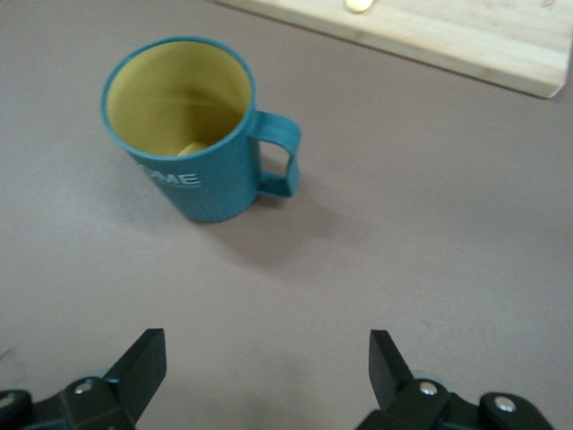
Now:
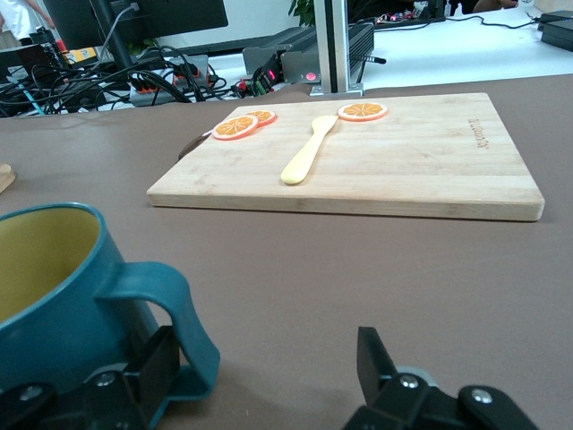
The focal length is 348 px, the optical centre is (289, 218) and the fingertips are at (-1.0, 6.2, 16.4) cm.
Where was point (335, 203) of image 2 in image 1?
[390, 43]
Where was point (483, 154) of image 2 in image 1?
[541, 16]
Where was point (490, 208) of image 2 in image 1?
[518, 80]
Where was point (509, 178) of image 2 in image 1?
[549, 53]
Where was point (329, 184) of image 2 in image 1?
[390, 20]
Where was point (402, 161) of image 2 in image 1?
[464, 7]
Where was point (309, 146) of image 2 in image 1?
out of view
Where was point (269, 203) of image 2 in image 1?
[331, 28]
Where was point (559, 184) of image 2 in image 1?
out of view
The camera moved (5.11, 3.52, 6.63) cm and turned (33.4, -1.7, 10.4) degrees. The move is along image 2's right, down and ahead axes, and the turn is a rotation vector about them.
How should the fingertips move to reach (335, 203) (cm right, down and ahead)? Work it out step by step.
In image 1: (390, 43)
Lens distortion: small
With the camera's turn undone = (390, 43) rotated by (-33.4, 1.7, -10.4) degrees = (377, 243)
Disparity in x = 377 - 335 = 42 px
Pixels from centre = 377 - 289 = 88 px
Depth = (focal length × move right - pixels from centre × move ahead) / disparity = (348 × 5.11 - 88 × 6.63) / 42 = (1778.28 - 583.44) / 42 = 1194.84 / 42 = 28.4 cm
Right of the camera = (x - centre x) × depth / focal length = (335 - 289) × 28.4 / 348 = 3.8 cm
Down from the camera = (y - centre y) × depth / focal length = (203 - 218) × 28.4 / 348 = -1.2 cm
Offset = (right, down, depth) - fingertips = (3.8, -1.2, 28.4) - (-1.0, 6.2, 16.4) = (4.8, -7.4, 12.0) cm
Would closing now pinch that exact spot? no
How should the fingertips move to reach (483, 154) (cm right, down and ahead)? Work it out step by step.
In image 1: (541, 16)
Lens distortion: small
With the camera's turn undone = (541, 16) rotated by (-33.4, 1.7, -10.4) degrees = (496, 200)
Disparity in y = 200 - 154 = 46 px
Pixels from centre = 200 - 218 = -18 px
Depth = (focal length × move down - pixels from centre × move ahead) / disparity = (348 × 3.52 - (-18) × 6.63) / 46 = (1224.96 - (-119.34)) / 46 = 1344.3 / 46 = 29.2 cm
Right of the camera ≈ 16.5 cm
Down from the camera ≈ -5.4 cm
Offset = (right, down, depth) - fingertips = (16.5, -5.4, 29.2) - (-1.0, 6.2, 16.4) = (17.5, -11.6, 12.8) cm
Would closing now pinch that exact spot? no
